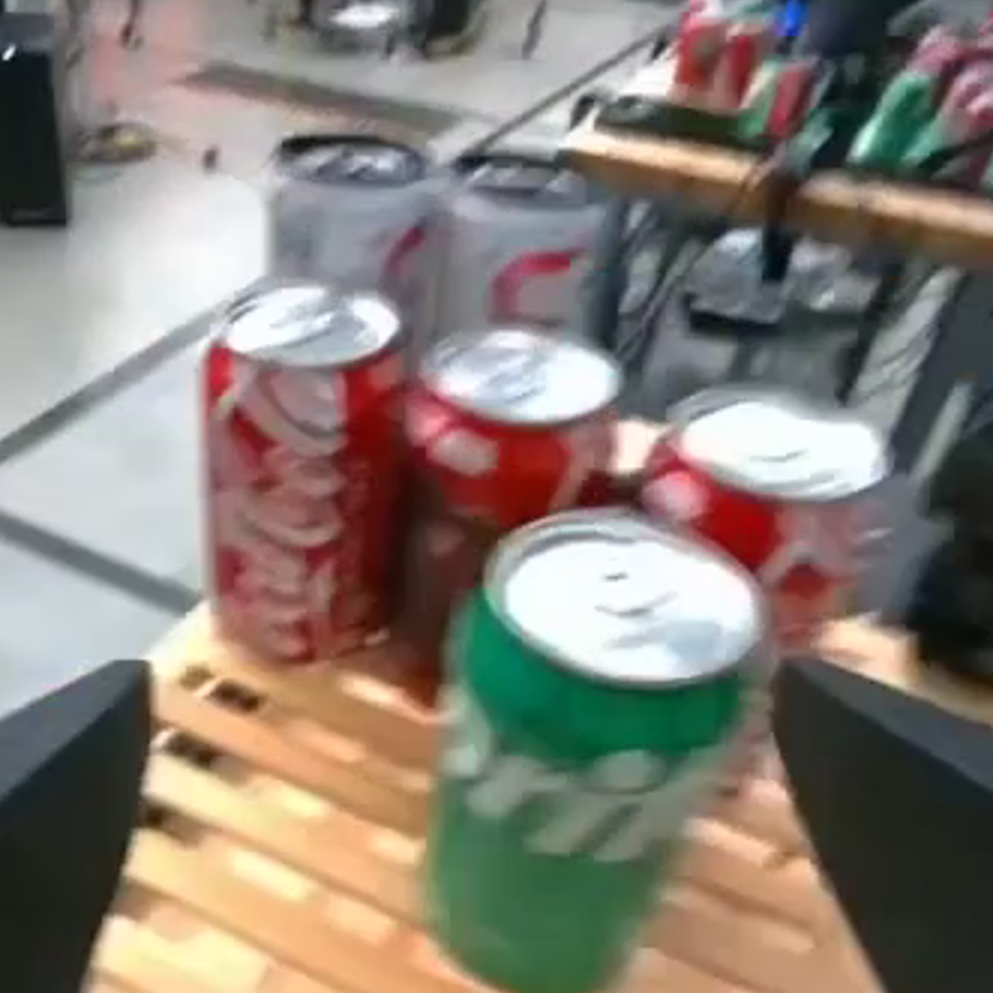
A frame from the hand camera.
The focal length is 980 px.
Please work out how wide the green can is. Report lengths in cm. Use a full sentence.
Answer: A gripper closing on the green can needs an opening of about 6.1 centimetres.
